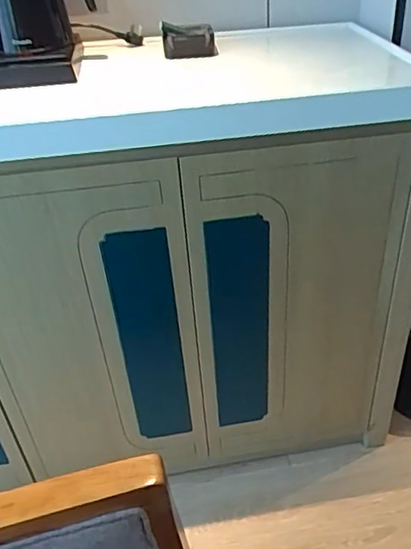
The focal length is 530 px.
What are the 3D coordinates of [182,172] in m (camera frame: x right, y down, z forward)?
(-0.032, -0.146, 0.761)

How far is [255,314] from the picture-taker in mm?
971

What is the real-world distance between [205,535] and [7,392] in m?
0.492

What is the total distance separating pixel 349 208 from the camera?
0.839 metres

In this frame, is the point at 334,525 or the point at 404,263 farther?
the point at 334,525

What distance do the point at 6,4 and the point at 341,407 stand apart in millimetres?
931

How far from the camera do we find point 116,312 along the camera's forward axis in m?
0.924

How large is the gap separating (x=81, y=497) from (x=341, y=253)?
1.938 ft

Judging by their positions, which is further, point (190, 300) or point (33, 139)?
point (190, 300)

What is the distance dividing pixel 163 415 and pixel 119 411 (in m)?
0.089

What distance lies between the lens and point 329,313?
965 mm

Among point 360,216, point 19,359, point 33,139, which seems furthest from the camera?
point 19,359

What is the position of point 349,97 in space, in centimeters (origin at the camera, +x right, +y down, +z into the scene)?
(20.1, -24.6, 72.7)

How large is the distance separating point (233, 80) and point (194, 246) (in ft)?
1.087

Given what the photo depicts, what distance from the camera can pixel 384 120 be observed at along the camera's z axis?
2.489 ft

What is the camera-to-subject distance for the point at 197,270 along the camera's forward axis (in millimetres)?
892

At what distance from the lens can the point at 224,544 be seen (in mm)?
1062

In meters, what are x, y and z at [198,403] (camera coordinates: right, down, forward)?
(-0.013, 0.261, 1.072)

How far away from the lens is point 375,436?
1.204 m

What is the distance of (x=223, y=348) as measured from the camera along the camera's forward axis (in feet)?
3.346

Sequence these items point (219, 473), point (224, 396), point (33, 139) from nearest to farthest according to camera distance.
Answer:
1. point (33, 139)
2. point (224, 396)
3. point (219, 473)

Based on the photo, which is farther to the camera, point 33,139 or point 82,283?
point 82,283

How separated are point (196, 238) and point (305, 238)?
0.182 m
